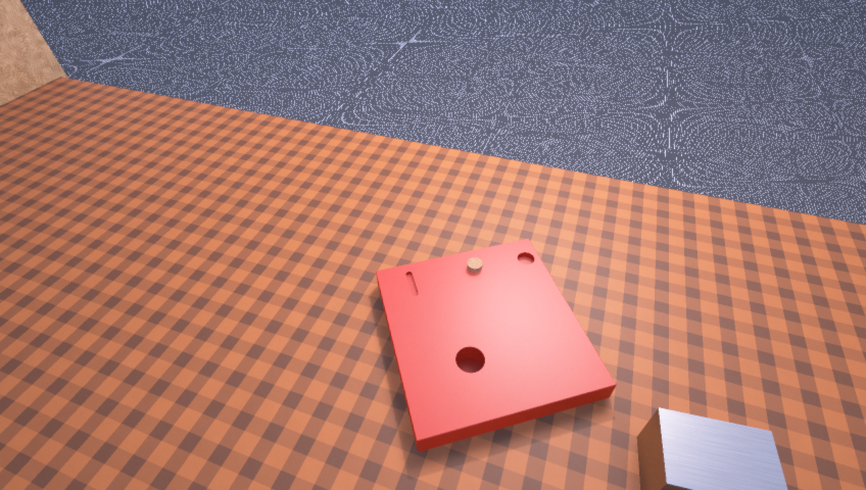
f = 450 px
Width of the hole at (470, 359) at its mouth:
27 millimeters
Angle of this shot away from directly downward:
45 deg
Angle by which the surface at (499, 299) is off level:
0 deg
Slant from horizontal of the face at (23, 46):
90 deg
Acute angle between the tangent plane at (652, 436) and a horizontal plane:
90 deg
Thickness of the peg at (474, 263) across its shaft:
16 millimeters
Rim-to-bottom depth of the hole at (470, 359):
21 millimeters
